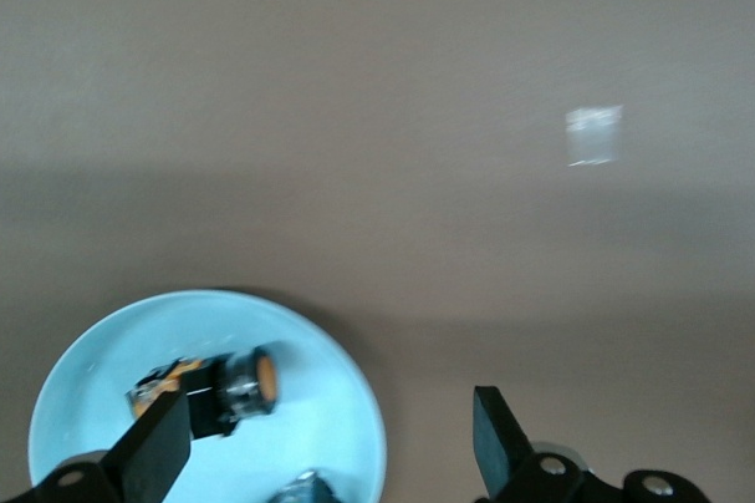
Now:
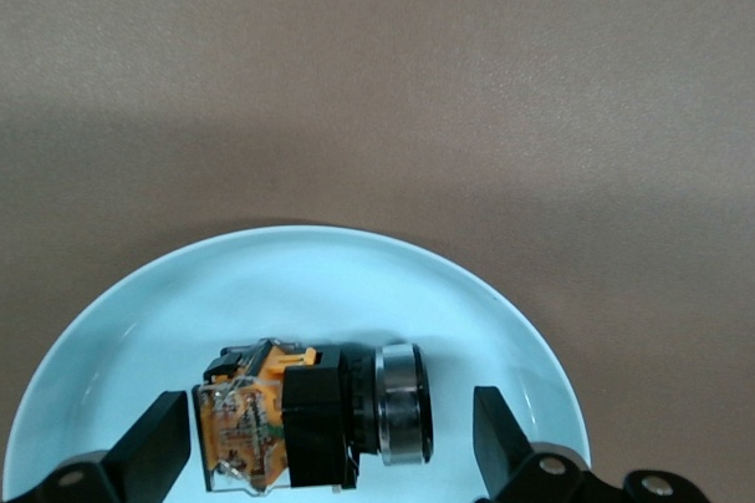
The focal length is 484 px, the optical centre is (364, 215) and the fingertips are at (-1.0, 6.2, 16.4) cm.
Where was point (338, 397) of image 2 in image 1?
[208, 384]
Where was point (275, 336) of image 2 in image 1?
[182, 356]
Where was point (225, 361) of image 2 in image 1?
[149, 373]
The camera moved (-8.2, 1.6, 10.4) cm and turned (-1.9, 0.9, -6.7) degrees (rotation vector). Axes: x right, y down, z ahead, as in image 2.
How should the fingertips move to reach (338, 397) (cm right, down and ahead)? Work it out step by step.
Match in image 1: (208, 384)
Lens distortion: small
Without the rotation = (208, 384) rotated by (1.9, -0.9, 6.7) degrees = (184, 347)
Parallax in x = 184 − 338 = -154 px
Pixels from centre = 184 − 364 = -180 px
Depth = (focal length × move right − pixels from centre × move ahead) / parallax = (484 × (-8.2) − (-180) × 10.4) / (-154) = (-3968.8 − (-1872)) / (-154) = -2096.8 / (-154) = 13.6 cm
Right of the camera = (x − centre x) × depth / focal length = (338 − 364) × 13.6 / 484 = -0.7 cm
Down from the camera = (y − centre y) × depth / focal length = (397 − 215) × 13.6 / 484 = 5.1 cm
From the fingertips = (right, down, depth) − fingertips = (-0.7, 5.1, 13.6) − (-1.0, 6.2, 16.4) = (0.3, -1.1, -2.8) cm
Between the fingers? maybe
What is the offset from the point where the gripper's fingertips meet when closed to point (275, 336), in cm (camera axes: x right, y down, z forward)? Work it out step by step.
Match in image 1: (182, 356)
Lens distortion: small
Without the rotation = (182, 356) rotated by (1.9, -0.9, 6.7) degrees = (161, 317)
Parallax in x = 161 − 275 = -114 px
Pixels from centre = 161 − 364 = -203 px
Depth = (focal length × move right − pixels from centre × move ahead) / parallax = (484 × (-8.2) − (-203) × 10.4) / (-114) = (-3968.8 − (-2111.2)) / (-114) = -1857.6 / (-114) = 16.3 cm
Right of the camera = (x − centre x) × depth / focal length = (275 − 364) × 16.3 / 484 = -3.0 cm
Down from the camera = (y − centre y) × depth / focal length = (336 − 215) × 16.3 / 484 = 4.1 cm
From the fingertips = (right, down, depth) − fingertips = (-3.0, 4.1, 16.3) − (-1.0, 6.2, 16.4) = (-2.0, -2.1, -0.1) cm
Between the fingers? no
